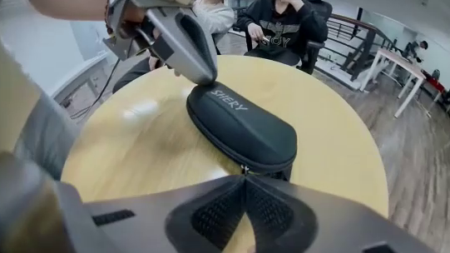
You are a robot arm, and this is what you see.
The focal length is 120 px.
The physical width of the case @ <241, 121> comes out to 0.061 meters.
